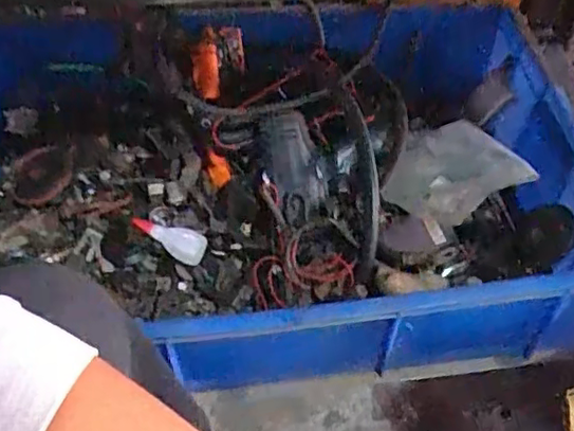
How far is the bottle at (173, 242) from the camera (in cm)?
74.0
